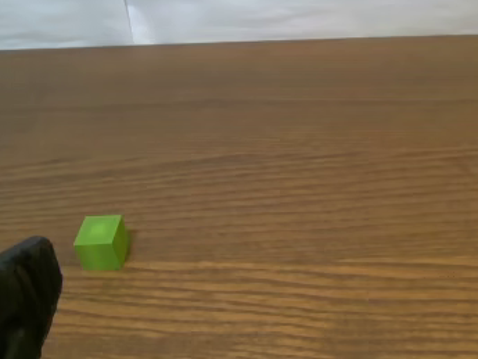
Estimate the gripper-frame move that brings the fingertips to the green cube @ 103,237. 123 millimetres left, 140 millimetres down, 160 millimetres forward
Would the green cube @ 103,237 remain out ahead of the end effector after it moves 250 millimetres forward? no
